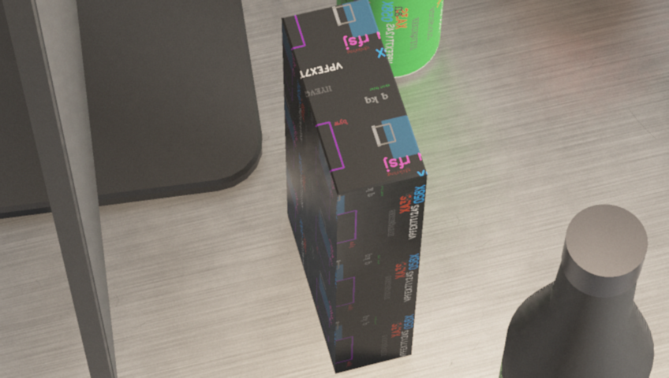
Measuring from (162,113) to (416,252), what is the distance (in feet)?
0.660

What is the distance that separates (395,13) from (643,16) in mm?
151

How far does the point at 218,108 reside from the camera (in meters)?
1.059

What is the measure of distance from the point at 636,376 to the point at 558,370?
0.034 metres

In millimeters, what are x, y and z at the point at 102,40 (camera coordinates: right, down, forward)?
(-118, -75, 1079)

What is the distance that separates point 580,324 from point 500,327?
0.685ft

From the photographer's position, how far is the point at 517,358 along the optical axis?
33.28 inches

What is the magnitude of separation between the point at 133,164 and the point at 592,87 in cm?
23.5

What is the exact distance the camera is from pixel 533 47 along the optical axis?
1090 mm

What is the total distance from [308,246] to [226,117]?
10.5 centimetres

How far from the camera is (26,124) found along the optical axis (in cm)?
105.4

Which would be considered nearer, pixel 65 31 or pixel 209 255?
pixel 65 31

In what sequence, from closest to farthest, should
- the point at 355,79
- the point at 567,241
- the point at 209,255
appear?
the point at 567,241 → the point at 355,79 → the point at 209,255

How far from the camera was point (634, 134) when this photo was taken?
3.494ft

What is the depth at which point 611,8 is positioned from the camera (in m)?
1.102

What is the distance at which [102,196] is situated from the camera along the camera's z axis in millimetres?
1036

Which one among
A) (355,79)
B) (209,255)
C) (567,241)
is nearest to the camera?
(567,241)

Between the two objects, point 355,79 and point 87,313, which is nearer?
point 87,313

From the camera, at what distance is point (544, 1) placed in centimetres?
110.3

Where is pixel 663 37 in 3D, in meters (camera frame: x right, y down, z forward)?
(0.169, -0.078, 1.093)

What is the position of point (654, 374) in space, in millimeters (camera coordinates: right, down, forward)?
(151, 87, 1001)

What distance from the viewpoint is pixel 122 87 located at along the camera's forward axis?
106.5 centimetres

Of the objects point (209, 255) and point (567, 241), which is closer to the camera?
point (567, 241)
